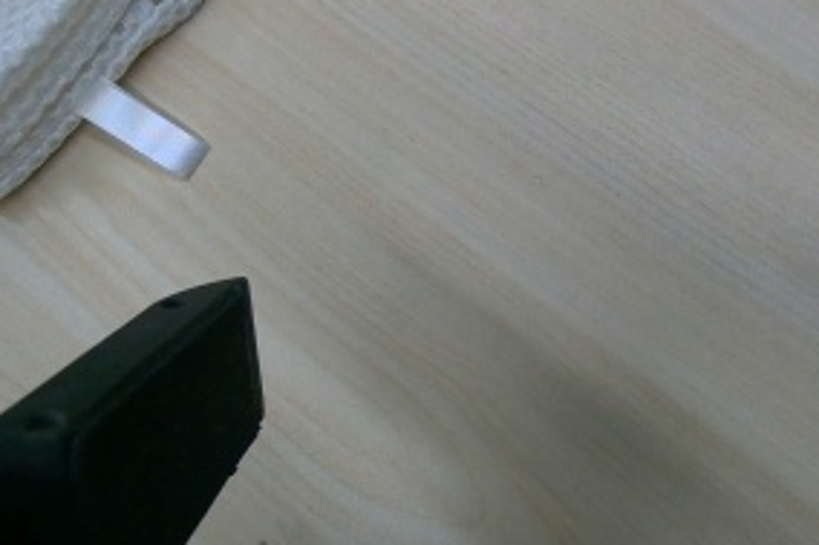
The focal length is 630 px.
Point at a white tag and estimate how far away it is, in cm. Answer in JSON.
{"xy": [142, 128], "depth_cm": 15.6}
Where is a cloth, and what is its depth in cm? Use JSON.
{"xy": [10, 15], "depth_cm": 14.1}
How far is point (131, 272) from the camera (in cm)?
15.3
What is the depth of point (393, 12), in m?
0.159
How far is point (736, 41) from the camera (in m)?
0.152
